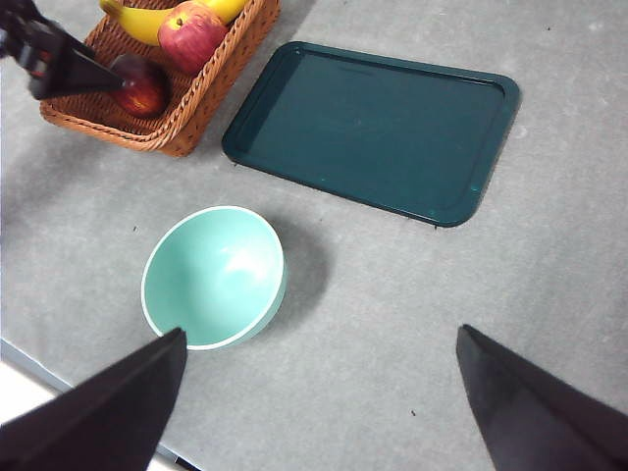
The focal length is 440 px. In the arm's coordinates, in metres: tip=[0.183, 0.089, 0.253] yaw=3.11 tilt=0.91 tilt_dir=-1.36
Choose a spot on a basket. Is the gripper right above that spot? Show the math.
Basket: at (167, 127)
Where the gripper would land: (412, 427)
Gap right in the picture ~ -0.197 m
Gap up in the picture ~ 0.254 m
Picture right, in the arm's axes = (cos(yaw), sin(yaw)) = (cos(3.11), sin(3.11)) = (-1.000, 0.032)
Picture up, in the arm's axes = (-sin(yaw), cos(yaw)) = (-0.032, -1.000)
Move = gap right * picture right + gap up * picture up = -0.197 * (-1.000, 0.032) + 0.254 * (-0.032, -1.000) = (0.189, -0.260) m
Goal = tip + move = (0.183, 0.089) + (0.189, -0.260) = (0.372, -0.171) m
Length of the move = sqrt(0.189**2 + (-0.260)**2) = 0.321 m
Lined up (within 0.02 m)? 0.321 >= 0.02, so no
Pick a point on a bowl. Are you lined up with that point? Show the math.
Bowl: at (213, 277)
Where the gripper would land: (412, 427)
Gap right in the picture ~ -0.165 m
Gap up in the picture ~ 0.125 m
Picture right, in the arm's axes = (cos(yaw), sin(yaw)) = (cos(3.11), sin(3.11)) = (-1.000, 0.032)
Picture up, in the arm's axes = (-sin(yaw), cos(yaw)) = (-0.032, -1.000)
Move = gap right * picture right + gap up * picture up = -0.165 * (-1.000, 0.032) + 0.125 * (-0.032, -1.000) = (0.161, -0.130) m
Goal = tip + move = (0.183, 0.089) + (0.161, -0.130) = (0.344, -0.041) m
Length of the move = sqrt(0.161**2 + (-0.130)**2) = 0.207 m
Lined up (within 0.02 m)? 0.207 >= 0.02, so no
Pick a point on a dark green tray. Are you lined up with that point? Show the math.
Dark green tray: at (374, 127)
Where the gripper would land: (412, 427)
Gap right in the picture ~ -0.012 m
Gap up in the picture ~ 0.270 m
Picture right, in the arm's axes = (cos(yaw), sin(yaw)) = (cos(3.11), sin(3.11)) = (-1.000, 0.032)
Picture up, in the arm's axes = (-sin(yaw), cos(yaw)) = (-0.032, -1.000)
Move = gap right * picture right + gap up * picture up = -0.012 * (-1.000, 0.032) + 0.270 * (-0.032, -1.000) = (0.003, -0.270) m
Goal = tip + move = (0.183, 0.089) + (0.003, -0.270) = (0.186, -0.181) m
Length of the move = sqrt(0.003**2 + (-0.270)**2) = 0.270 m
Lined up (within 0.02 m)? 0.270 >= 0.02, so no
